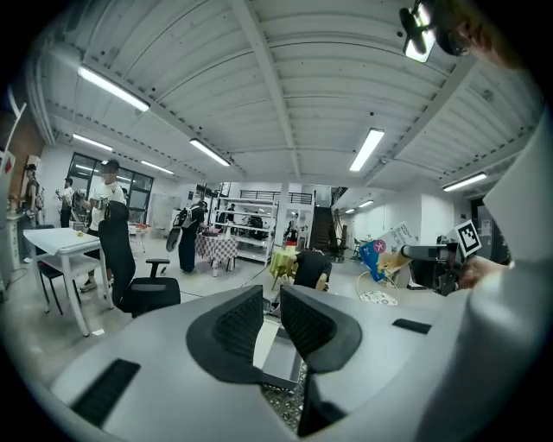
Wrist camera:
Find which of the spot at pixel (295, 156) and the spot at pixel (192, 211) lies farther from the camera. the spot at pixel (295, 156)
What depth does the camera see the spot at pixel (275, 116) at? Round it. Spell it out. six feet
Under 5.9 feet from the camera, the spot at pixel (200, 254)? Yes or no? no
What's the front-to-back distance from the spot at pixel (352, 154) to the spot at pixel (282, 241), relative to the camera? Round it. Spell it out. five feet
